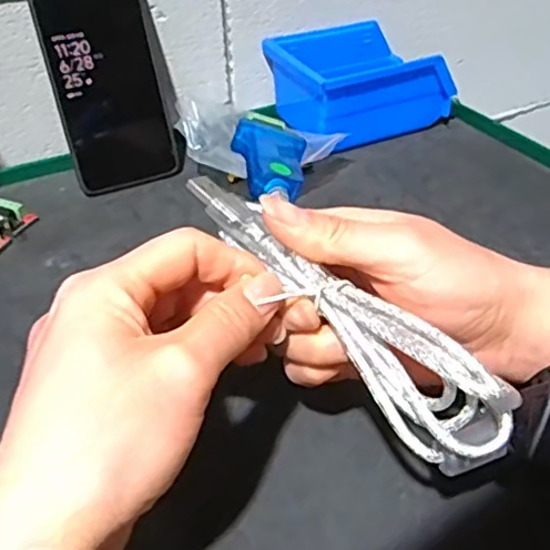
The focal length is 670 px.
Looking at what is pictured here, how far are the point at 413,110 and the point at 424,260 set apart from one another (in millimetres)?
341

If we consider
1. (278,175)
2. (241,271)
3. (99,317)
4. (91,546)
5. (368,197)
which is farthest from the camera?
(368,197)

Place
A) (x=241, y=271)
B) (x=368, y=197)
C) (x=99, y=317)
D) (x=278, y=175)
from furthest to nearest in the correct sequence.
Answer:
(x=368, y=197), (x=278, y=175), (x=241, y=271), (x=99, y=317)

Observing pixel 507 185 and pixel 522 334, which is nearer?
pixel 522 334

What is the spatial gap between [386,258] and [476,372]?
0.180 feet

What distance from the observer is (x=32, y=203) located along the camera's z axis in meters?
0.506

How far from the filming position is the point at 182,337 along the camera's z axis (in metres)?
0.218

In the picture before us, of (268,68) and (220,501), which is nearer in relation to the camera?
(220,501)

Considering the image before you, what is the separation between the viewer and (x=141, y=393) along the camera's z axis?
20.2 centimetres

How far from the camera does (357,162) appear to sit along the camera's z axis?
542 millimetres

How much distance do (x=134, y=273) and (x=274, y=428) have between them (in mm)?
138

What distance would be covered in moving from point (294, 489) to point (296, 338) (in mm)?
79

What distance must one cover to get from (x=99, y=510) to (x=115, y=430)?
0.82 inches

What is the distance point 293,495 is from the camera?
0.307m

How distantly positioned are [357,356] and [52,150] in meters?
0.375

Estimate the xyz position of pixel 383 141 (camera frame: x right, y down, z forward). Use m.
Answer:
(0.096, -0.119, 0.583)

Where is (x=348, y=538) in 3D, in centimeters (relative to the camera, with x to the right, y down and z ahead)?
(3.1, 10.9, 28.7)

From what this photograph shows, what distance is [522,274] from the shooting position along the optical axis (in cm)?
27.4

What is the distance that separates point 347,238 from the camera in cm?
26.1

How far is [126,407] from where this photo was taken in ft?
0.650

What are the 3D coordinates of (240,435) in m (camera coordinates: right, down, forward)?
(-0.016, 0.077, 0.336)

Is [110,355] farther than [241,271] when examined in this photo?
No

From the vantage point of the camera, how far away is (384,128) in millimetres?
568
